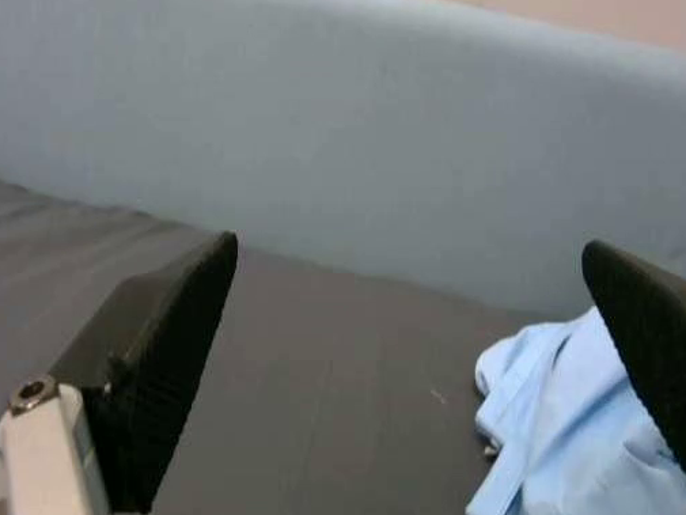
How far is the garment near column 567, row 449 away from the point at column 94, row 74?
About 86 cm.
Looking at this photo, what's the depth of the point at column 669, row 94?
About 67 cm.
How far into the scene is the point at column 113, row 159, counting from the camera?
About 85 cm.
